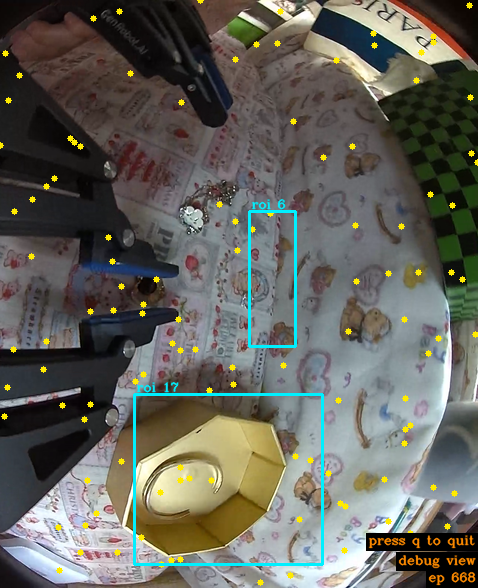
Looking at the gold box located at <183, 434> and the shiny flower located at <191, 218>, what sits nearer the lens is the gold box.
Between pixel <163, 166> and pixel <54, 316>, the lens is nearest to pixel <54, 316>.
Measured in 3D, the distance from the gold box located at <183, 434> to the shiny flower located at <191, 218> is 5 inches.
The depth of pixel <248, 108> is 8 inches.
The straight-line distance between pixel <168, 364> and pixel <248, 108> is 11 inches.
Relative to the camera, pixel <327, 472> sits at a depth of 4 inches.
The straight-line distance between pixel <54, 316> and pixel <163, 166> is 5 inches.
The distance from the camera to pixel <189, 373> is 6 inches.
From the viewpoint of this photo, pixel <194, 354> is 6 inches away.
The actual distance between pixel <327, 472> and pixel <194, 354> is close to 5 inches.
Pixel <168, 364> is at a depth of 5 inches.
